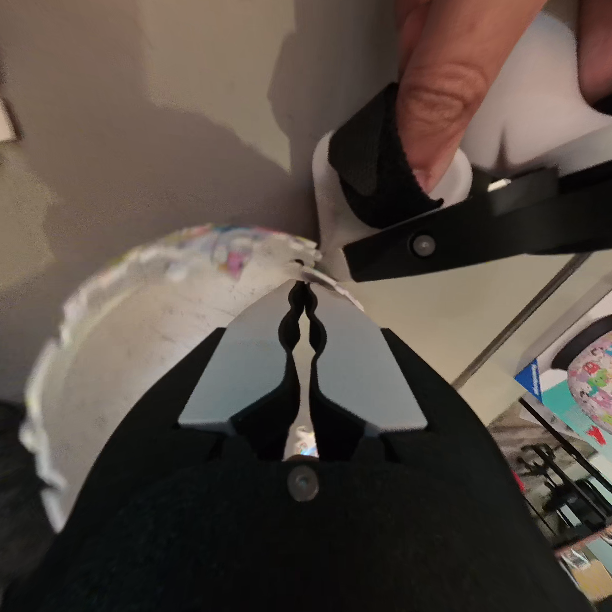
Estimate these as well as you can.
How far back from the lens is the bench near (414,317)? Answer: Roughly 21.9 cm.
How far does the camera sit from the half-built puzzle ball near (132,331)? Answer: Somewhere near 11.0 cm.
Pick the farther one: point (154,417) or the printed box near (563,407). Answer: The printed box near (563,407), I'd say.
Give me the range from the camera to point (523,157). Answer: I'd say 6.9 cm.
